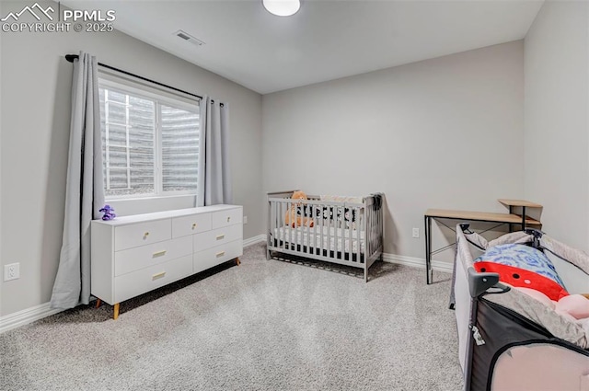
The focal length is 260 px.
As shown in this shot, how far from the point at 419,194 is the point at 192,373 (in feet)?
8.92

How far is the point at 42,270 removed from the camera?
1960 mm

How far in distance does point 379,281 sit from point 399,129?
175 centimetres

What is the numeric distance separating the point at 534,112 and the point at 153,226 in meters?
3.34

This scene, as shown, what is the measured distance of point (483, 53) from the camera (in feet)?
8.61

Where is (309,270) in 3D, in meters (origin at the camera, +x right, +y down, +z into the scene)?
(0.17, 0.84, 2.94)

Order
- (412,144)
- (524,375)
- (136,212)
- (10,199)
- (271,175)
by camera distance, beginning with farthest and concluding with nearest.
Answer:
(271,175) > (412,144) > (136,212) > (10,199) > (524,375)

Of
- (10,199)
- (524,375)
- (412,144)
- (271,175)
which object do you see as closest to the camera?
(524,375)

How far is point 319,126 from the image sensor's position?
12.0 feet

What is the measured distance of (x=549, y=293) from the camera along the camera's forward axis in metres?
1.20

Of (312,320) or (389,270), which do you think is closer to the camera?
(312,320)

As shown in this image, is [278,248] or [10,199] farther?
[278,248]

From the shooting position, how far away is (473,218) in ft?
7.80

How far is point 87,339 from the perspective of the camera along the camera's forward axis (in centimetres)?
170

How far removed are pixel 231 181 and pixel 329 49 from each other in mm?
2015

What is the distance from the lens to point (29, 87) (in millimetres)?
1858

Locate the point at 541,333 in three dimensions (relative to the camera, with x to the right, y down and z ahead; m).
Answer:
(0.76, 0.42, 0.81)

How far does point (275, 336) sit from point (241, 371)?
0.35m

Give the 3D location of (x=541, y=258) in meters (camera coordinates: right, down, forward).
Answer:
(1.40, 0.36, 1.49)

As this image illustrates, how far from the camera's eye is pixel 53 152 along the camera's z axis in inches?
78.0

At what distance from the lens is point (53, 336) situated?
1.72 m

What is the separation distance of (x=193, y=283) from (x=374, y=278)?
1818mm

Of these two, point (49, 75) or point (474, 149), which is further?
point (474, 149)
